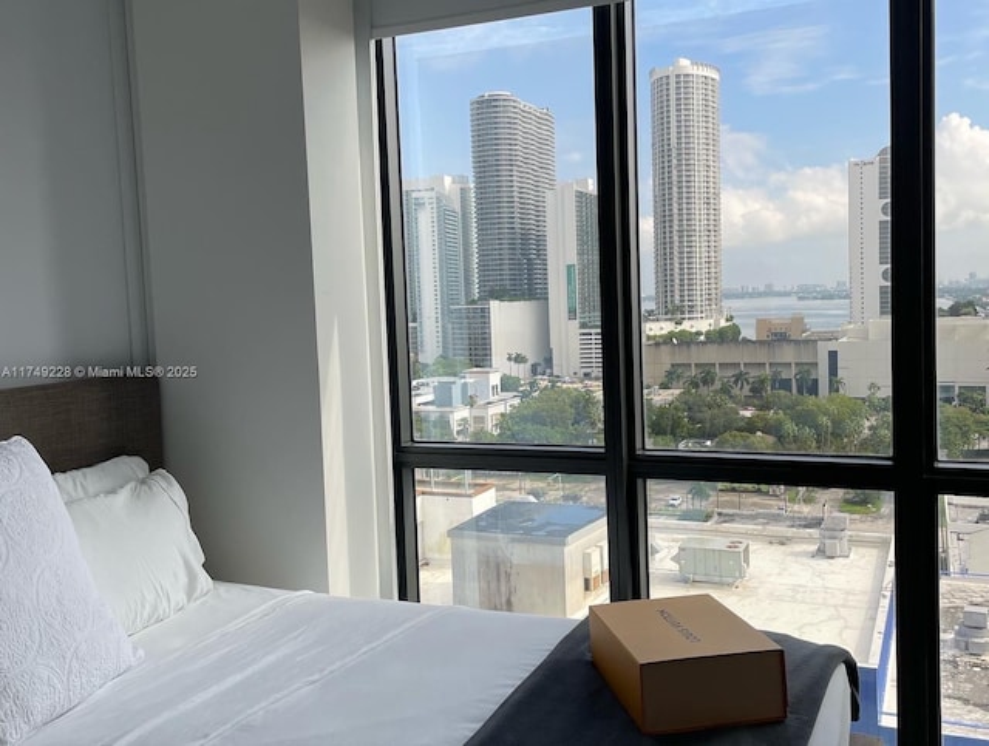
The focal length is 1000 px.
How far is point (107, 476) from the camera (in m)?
2.551
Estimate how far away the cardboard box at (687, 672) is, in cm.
167.6
